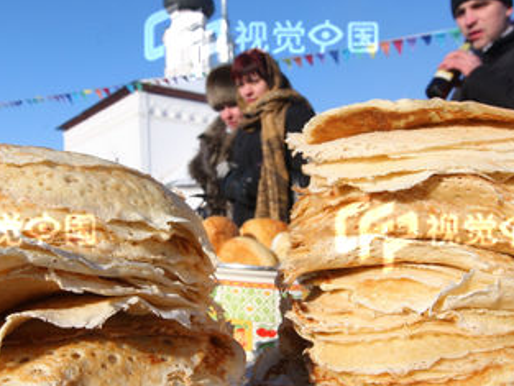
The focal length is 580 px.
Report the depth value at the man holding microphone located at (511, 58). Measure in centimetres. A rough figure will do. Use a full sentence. The estimated depth of the man holding microphone located at (511, 58) from the camera is 210 cm.
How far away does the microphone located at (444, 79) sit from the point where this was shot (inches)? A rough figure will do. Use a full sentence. Measured from the camera, the microphone located at (444, 79) is 71 in away.
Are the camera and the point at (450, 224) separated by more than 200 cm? nope
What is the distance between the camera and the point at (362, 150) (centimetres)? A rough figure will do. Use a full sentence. Along the camera's viewing axis, the point at (362, 150) is 111 cm out.
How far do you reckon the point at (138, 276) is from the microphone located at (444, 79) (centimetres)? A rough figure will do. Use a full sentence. distance from the point at (138, 276) to the microphone located at (444, 79) is roughly 134 cm
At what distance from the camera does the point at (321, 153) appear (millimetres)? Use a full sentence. Relative to the camera, the point at (321, 153) sits at a depth of 1154 mm.
